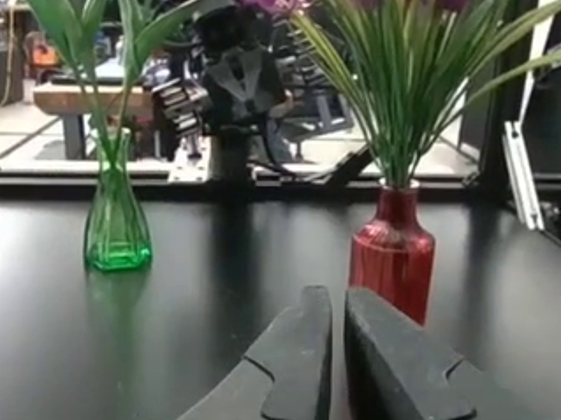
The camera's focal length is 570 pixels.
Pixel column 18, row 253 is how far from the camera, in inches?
22.6 in
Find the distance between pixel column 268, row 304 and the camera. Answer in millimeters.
489 mm
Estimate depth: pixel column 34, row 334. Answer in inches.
17.2 in
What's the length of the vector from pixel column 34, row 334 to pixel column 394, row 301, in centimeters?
27.3 cm
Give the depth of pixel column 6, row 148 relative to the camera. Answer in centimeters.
416.4 cm
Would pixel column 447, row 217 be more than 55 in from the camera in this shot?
no
